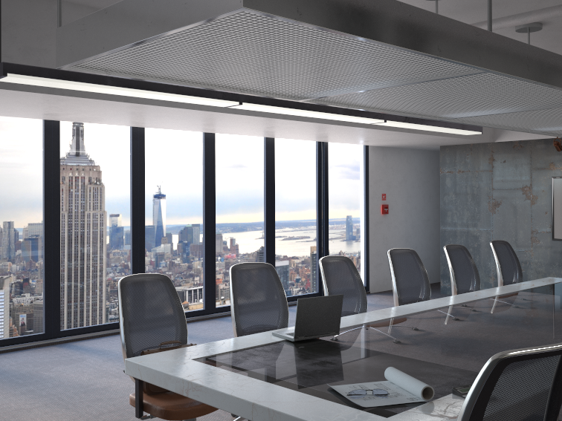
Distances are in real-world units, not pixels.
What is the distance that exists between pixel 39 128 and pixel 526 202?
284 inches

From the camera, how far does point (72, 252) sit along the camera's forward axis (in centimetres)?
770

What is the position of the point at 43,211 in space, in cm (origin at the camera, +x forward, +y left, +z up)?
(744, 271, -1)

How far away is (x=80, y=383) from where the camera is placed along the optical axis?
592cm

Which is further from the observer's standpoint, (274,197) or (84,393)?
(274,197)

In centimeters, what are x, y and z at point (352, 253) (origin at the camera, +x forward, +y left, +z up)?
(1119, -121, -73)

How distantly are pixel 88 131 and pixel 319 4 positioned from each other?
5.94 meters

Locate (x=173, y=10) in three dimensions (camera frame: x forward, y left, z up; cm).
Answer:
(242, 40, 74)

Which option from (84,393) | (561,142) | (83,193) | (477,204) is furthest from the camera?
(477,204)

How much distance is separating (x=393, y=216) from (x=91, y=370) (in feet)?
22.7

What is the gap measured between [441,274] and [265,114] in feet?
18.3

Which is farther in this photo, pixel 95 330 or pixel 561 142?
pixel 561 142

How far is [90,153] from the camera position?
7.84m

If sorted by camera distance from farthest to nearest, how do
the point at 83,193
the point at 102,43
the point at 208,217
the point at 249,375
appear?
the point at 208,217 > the point at 83,193 > the point at 249,375 > the point at 102,43

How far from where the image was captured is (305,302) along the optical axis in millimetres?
4191

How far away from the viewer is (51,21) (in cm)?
544

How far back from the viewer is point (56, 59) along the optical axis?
312cm

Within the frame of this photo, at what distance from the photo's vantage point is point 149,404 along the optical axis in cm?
386

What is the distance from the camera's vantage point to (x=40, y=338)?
7.42 meters

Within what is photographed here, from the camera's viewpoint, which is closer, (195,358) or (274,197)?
(195,358)

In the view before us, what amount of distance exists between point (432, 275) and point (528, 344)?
8768 millimetres

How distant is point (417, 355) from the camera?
12.7 feet

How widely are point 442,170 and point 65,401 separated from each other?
7825mm
